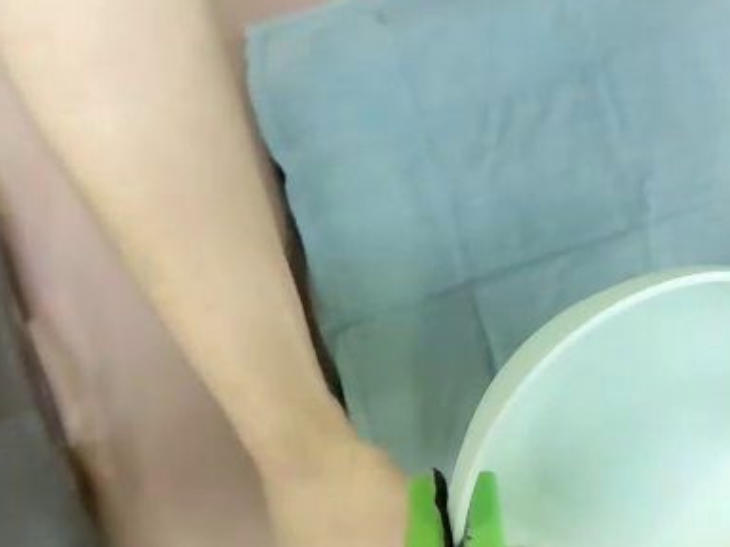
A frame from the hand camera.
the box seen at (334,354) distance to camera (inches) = Not found.
